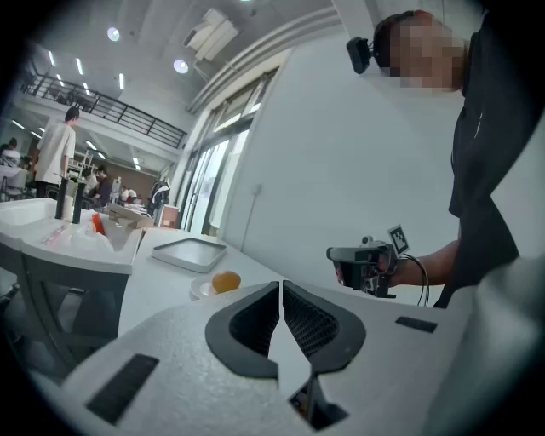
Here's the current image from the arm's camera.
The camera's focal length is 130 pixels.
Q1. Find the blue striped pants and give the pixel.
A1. I don't see the blue striped pants anywhere in the frame.

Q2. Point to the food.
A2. <226, 282>

